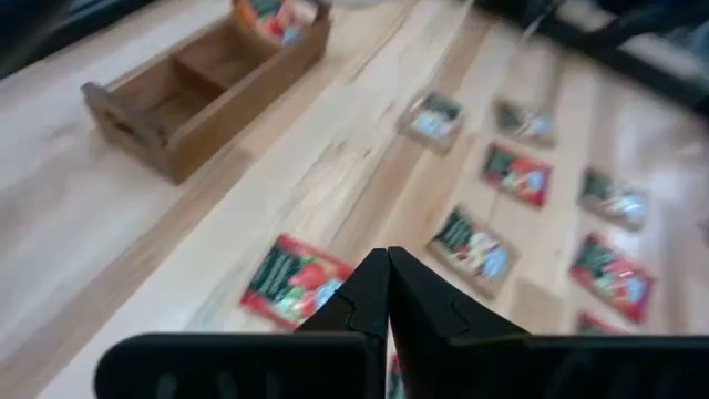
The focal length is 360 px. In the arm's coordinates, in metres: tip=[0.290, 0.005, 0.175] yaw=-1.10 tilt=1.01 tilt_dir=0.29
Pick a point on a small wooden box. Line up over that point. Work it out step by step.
Small wooden box: at (173, 110)
Where the gripper would land: (302, 378)
Error right in the image ≈ -0.143 m
Error up in the image ≈ 0.217 m
Image right, in the arm's axes = (cos(yaw), sin(yaw)) = (cos(-1.10), sin(-1.10)) = (0.454, -0.891)
Image up, in the arm's axes = (-sin(yaw), cos(yaw)) = (0.891, 0.454)
Move = error right × image right + error up × image up = -0.143 × (0.454, -0.891) + 0.217 × (0.891, 0.454) = (0.128, 0.226) m
New position = tip + move = (0.290, 0.005) + (0.128, 0.226) = (0.418, 0.231) m
Distance to move = √(0.128² + 0.226²) = 0.260 m
Lined up to begin with (within 0.02 m)? 0.260 ≥ 0.02, so no
